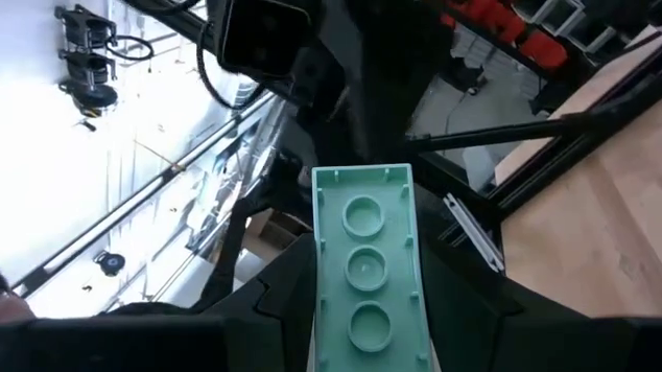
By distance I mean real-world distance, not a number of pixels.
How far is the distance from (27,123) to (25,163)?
31.5cm

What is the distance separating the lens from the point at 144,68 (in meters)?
2.86

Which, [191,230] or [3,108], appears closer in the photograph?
[3,108]

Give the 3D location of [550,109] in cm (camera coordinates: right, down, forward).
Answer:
(154.2, -53.8, 235.0)

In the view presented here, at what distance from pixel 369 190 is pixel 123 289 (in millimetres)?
5077

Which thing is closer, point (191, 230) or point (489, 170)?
point (489, 170)

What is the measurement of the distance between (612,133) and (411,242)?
0.52 metres

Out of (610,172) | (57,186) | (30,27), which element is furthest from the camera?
(57,186)

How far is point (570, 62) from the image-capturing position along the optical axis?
2121mm

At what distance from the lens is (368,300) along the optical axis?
95mm

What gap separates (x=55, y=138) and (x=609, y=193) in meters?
3.17

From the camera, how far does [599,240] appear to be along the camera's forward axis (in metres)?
0.39

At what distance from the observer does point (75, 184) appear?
2.85m

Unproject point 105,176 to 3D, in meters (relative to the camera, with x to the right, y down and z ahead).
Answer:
(-2.102, -0.092, 3.127)

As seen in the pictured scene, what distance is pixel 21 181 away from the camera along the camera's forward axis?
2.39m

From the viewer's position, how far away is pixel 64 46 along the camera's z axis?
2184 mm

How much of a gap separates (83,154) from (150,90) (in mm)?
803

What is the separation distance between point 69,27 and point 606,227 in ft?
9.11

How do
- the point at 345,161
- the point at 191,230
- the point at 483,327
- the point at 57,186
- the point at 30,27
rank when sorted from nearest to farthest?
the point at 483,327
the point at 345,161
the point at 30,27
the point at 57,186
the point at 191,230

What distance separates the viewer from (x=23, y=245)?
2667 millimetres

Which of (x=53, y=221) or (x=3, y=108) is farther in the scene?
(x=53, y=221)

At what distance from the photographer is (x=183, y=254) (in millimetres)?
4816

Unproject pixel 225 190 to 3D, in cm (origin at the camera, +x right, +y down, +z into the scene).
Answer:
(-153.8, 7.0, 489.2)
